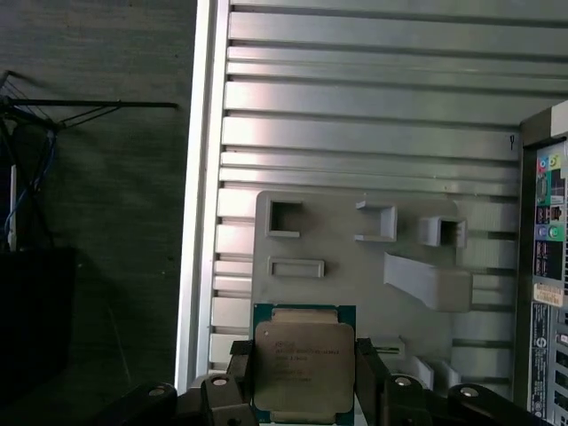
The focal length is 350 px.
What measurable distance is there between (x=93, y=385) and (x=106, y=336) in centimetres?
17.6

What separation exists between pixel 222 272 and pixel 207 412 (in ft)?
0.973

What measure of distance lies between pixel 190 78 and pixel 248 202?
102.6 centimetres

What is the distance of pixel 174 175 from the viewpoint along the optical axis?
48.85 inches

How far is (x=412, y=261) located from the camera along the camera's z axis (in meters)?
0.302

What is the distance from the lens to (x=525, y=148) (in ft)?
1.211

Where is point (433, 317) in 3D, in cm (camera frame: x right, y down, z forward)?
(16.3, 10.8, 37.6)

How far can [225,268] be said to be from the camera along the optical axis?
38.8 cm

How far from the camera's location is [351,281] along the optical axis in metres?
0.377

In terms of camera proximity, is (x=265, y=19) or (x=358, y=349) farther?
(x=265, y=19)

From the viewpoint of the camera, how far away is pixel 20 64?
127.2cm

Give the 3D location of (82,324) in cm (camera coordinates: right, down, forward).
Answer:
(-70.1, 37.7, 122.1)

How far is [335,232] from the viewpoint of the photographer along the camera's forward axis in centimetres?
37.9

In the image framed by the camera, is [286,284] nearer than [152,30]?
Yes

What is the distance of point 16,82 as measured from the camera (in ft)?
4.165

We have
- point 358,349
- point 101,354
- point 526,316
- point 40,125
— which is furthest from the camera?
point 101,354

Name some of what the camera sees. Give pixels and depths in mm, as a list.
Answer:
- cpu (302, 364): 150 mm
- grey holder tray (337, 240): 379 mm

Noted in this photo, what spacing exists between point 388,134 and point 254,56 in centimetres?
17.3
